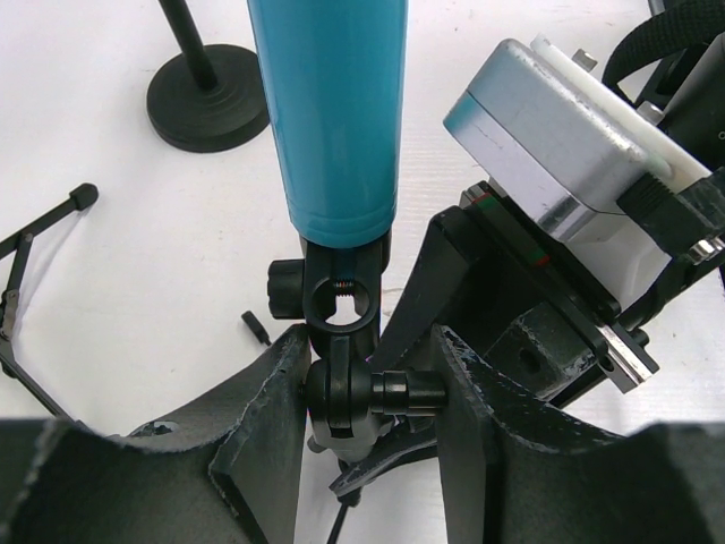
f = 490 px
the joint seen at (348, 391) z-depth: 12.0cm
the spot at pixel (397, 442) depth: 18.1cm
estimated depth of the spot at pixel (263, 435): 7.9cm
